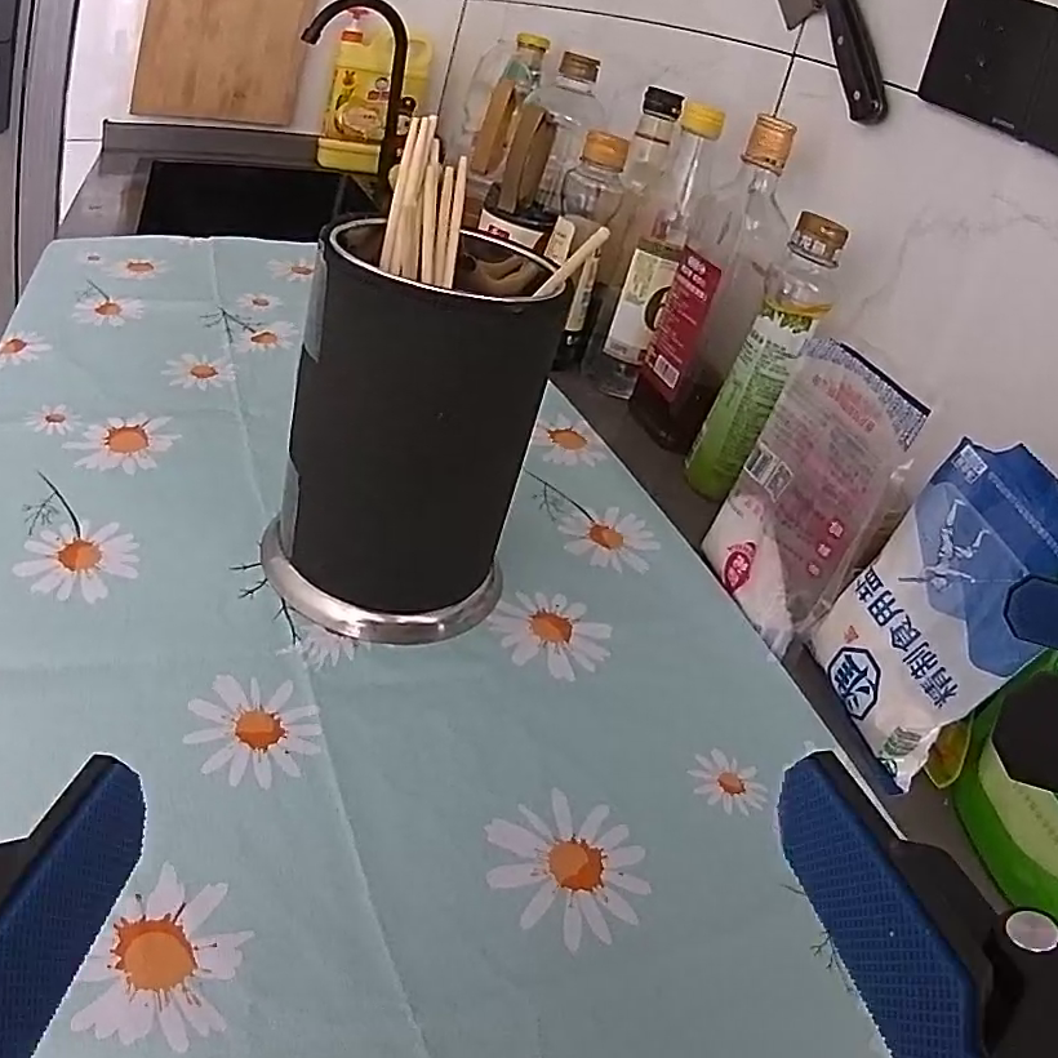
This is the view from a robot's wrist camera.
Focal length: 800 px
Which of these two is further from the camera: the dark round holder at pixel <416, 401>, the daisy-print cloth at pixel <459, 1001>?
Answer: It's the dark round holder.
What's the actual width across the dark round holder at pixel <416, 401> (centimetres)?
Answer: Just about 10 cm.
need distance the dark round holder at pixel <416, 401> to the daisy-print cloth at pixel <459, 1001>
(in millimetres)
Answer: Around 215 mm, point to point.
